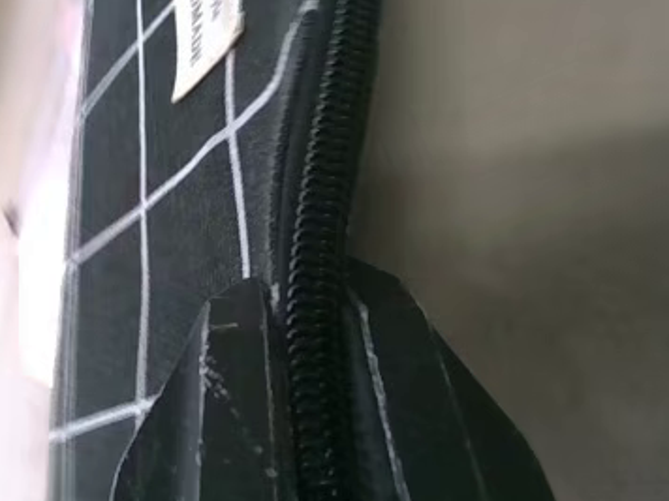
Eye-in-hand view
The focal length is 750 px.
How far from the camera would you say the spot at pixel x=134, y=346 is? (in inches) Looks like 5.1in.
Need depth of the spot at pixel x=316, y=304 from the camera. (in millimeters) I'd say 76mm.
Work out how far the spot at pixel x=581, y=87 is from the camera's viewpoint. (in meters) 0.094m.
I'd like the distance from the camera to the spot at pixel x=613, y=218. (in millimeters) Roughly 88mm from the viewpoint.
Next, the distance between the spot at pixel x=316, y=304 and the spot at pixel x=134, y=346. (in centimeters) About 6.5cm.
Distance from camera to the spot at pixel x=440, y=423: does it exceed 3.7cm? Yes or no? Yes
